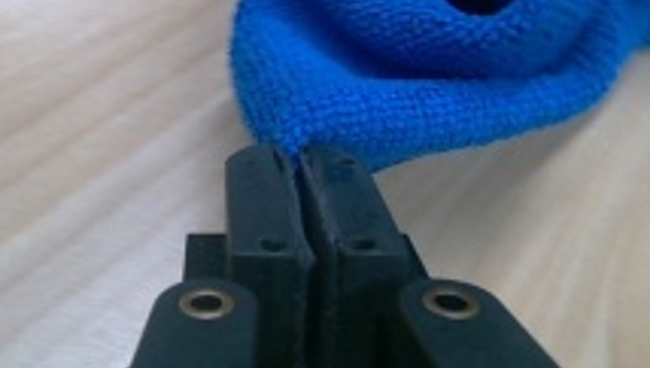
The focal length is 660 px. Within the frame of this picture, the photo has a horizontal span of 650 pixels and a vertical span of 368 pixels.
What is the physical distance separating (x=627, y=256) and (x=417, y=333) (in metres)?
0.116

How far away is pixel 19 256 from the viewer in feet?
0.413

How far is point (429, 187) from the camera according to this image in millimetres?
164

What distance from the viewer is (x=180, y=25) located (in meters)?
0.171

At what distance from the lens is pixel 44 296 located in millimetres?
123

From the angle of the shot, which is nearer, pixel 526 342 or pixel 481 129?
pixel 526 342

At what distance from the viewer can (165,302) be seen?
70 millimetres

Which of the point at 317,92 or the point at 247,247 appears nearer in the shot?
the point at 247,247

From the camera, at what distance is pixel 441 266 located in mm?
152

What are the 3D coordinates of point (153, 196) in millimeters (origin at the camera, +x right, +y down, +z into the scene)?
(-38, 3, 142)

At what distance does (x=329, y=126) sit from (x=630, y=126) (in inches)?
4.44

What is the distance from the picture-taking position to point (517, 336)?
0.227ft

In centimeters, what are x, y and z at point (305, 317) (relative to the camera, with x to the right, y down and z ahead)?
(-0.3, 1.6, 8.1)

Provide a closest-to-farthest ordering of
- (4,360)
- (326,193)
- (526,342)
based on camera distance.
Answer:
(526,342), (326,193), (4,360)

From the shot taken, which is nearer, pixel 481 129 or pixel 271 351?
pixel 271 351

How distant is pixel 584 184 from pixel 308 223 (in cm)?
10.9

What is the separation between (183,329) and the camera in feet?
0.218

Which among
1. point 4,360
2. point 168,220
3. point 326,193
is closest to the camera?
point 326,193

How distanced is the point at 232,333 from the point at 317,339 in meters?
0.020

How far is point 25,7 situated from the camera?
0.161 m

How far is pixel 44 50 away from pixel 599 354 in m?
0.145

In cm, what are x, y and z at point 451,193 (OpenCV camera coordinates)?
(2.9, 0.2, 16.4)

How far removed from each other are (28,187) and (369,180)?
8.1 centimetres
